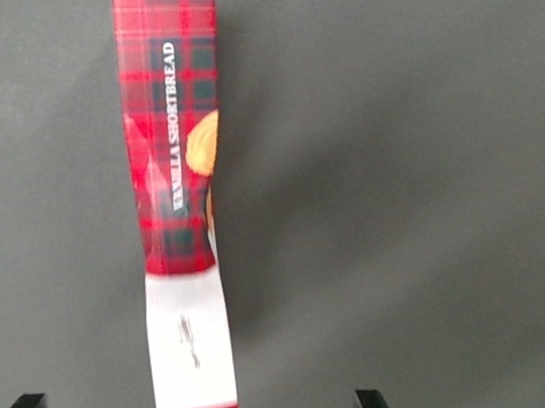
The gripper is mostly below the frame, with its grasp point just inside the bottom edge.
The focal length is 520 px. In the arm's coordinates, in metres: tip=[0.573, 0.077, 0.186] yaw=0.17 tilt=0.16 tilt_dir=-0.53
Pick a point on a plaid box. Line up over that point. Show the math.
Plaid box: at (181, 203)
Where the gripper would land: (187, 297)
Offset right in the image ~ 0.000 m
Offset up in the image ~ 0.045 m
Image right, in the arm's axes = (cos(yaw), sin(yaw)) = (cos(0.17), sin(0.17)) = (0.986, 0.169)
Image up, in the arm's axes = (-sin(yaw), cos(yaw)) = (-0.169, 0.986)
Move = offset right * image right + offset up * image up = 0.000 * (0.986, 0.169) + 0.045 * (-0.169, 0.986) = (-0.008, 0.044) m
Goal = tip + move = (0.573, 0.077) + (-0.008, 0.044) = (0.565, 0.121) m
Length of the move = sqrt((-0.008)**2 + 0.044**2) = 0.045 m
Already lined up (within 0.02 m)? 0.045 >= 0.02, so no
